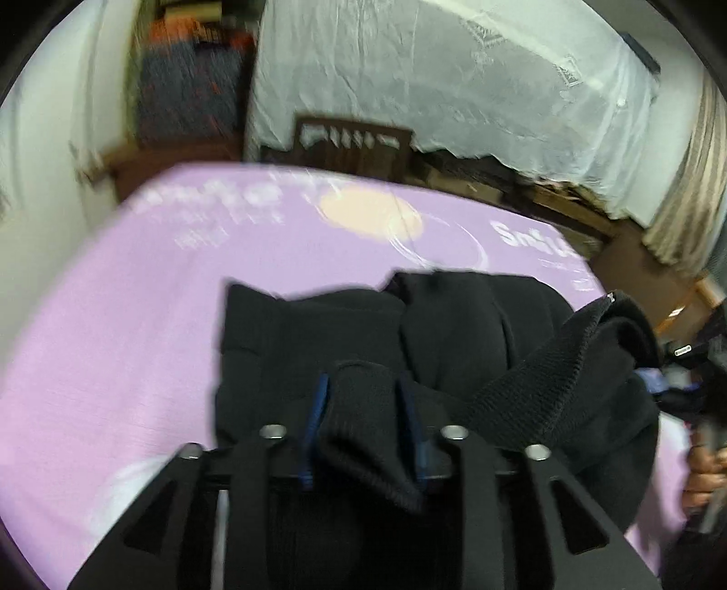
Tell me how far into the scene the pale sheet at pixel (455, 82) sits, measured from the camera.
71.4 cm

how far the spot at pixel (157, 417) from the spot at pixel (380, 151)
88.5 cm

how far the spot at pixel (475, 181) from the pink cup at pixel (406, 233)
Not in frame

Is the dark wooden chair at pixel (355, 145) further away from the camera than the spot at pixel (348, 179)? Return a boolean.
True

